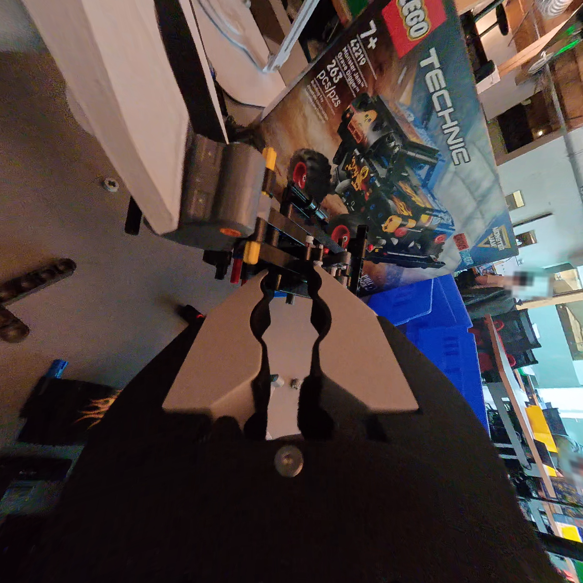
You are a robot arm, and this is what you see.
What's the length of the vector from the surface at 547,61 to the surface at 389,329? Give it in feet. A rough figure will do. Reply in plain English.
Answer:
It's about 24 ft.
depth from camera for the surface at 582,564
Give it in feet. A rough figure will do. Reply in plain English.
Answer:
The depth is 7 ft.
Estimate the camera's range to the surface at 547,61. Give it in feet. A rough figure will do. Reply in plain English.
Answer:
Close to 14 ft.
